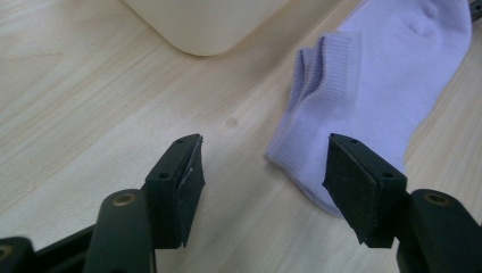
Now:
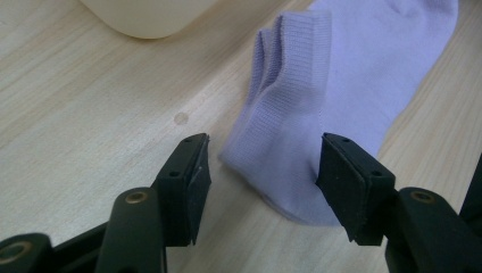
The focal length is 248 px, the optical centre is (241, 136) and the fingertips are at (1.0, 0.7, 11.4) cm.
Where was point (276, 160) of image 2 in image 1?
[315, 158]
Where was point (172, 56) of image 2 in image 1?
[222, 70]
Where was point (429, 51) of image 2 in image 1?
[446, 66]
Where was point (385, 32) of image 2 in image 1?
[405, 49]
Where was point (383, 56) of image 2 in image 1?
[404, 70]
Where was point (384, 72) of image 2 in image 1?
[406, 84]
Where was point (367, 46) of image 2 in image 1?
[390, 61]
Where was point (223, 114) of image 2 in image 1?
[266, 119]
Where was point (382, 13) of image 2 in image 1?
[401, 33]
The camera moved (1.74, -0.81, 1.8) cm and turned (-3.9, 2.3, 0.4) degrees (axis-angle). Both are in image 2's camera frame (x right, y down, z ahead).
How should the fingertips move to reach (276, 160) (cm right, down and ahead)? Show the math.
Same point in image 1: (315, 158)
Lens distortion: small
Without the rotation = (315, 158) rotated by (3.9, -2.3, -0.4) degrees = (304, 140)
Parallax in x = 304 - 276 = 28 px
Pixels from centre = 304 - 241 = 63 px
Depth = (focal length * move right - pixels from centre * move ahead) / parallax = (248 * 1.74 - 63 * 1.8) / 28 = (431.52 - 113.4) / 28 = 318.12 / 28 = 11.4 cm
Right of the camera = (x - centre x) * depth / focal length = (276 - 241) * 11.4 / 248 = 1.6 cm
Down from the camera = (y - centre y) * depth / focal length = (160 - 136) * 11.4 / 248 = 1.1 cm
From the fingertips = (right, down, depth) - fingertips = (1.6, 1.1, 11.4) - (1.0, 0.7, 11.4) = (0.6, 0.4, 0.0) cm
Is that point where the fingertips would close? yes
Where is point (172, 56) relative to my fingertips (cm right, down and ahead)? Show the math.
Same point in image 1: (222, 70)
Lens distortion: small
Without the rotation = (222, 70) rotated by (3.9, -2.3, -0.4) degrees = (211, 51)
Parallax in x = 211 - 172 = 39 px
Pixels from centre = 211 - 241 = -30 px
Depth = (focal length * move right - pixels from centre * move ahead) / parallax = (248 * 1.74 - (-30) * 1.8) / 39 = (431.52 - (-54)) / 39 = 485.52 / 39 = 12.4 cm
Right of the camera = (x - centre x) * depth / focal length = (172 - 241) * 12.4 / 248 = -3.5 cm
Down from the camera = (y - centre y) * depth / focal length = (56 - 136) * 12.4 / 248 = -4.0 cm
From the fingertips = (right, down, depth) - fingertips = (-3.5, -4.0, 12.4) - (1.0, 0.7, 11.4) = (-4.5, -4.7, 1.0) cm
Is that point where the fingertips would close? no
